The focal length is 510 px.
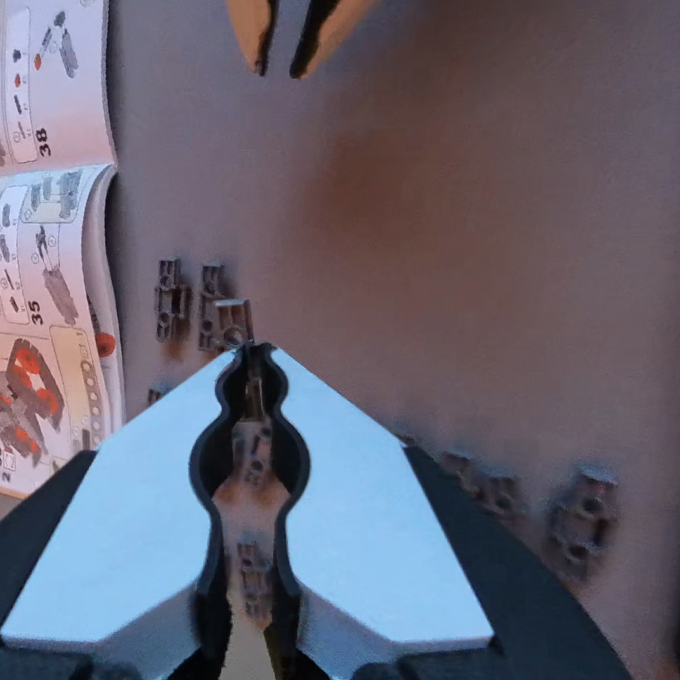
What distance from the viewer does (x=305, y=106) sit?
0.208 meters

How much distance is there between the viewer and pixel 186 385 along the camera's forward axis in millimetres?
110

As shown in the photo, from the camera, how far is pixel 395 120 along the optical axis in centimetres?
19.7

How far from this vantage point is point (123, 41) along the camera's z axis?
0.235m

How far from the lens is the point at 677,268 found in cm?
17.2

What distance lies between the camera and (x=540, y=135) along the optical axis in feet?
0.602

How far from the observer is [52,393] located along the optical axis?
25.3cm

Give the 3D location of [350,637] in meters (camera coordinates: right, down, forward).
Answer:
(0.001, 0.039, 0.063)

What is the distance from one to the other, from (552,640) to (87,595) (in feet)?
0.199

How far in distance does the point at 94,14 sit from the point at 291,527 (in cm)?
25.7

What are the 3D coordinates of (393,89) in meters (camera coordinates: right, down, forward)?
(0.015, -0.085, 0.198)

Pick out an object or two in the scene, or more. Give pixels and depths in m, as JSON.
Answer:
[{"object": "booklet", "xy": [18, 317], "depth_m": 0.243}, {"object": "table", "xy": [506, 218], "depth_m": 0.187}]

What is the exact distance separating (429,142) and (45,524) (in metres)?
0.172

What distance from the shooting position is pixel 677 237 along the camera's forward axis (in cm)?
17.2
